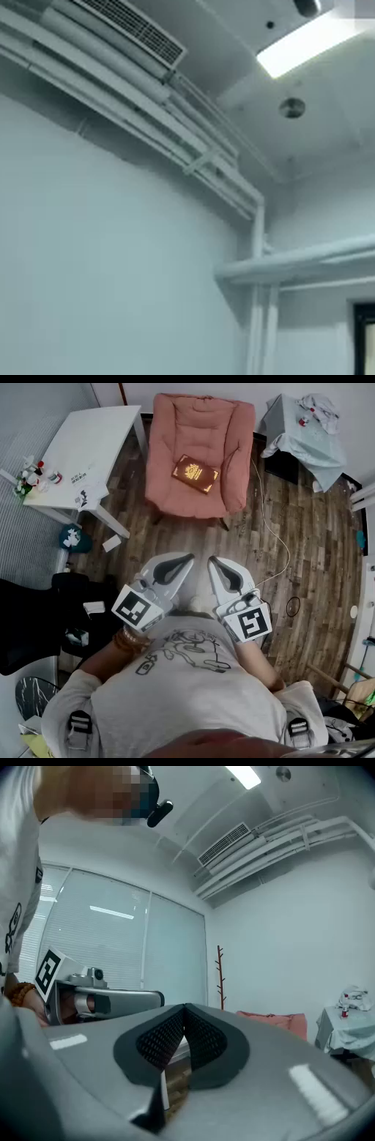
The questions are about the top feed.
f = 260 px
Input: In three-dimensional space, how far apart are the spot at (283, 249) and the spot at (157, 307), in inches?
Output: 51.5 in.
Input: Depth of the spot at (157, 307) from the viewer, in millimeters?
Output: 1832 mm.
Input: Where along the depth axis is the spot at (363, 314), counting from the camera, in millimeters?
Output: 1724 mm.
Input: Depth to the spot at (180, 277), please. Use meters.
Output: 2.093 m.
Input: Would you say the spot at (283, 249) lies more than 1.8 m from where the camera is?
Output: Yes.
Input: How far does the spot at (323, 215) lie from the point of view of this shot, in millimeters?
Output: 2199 mm.
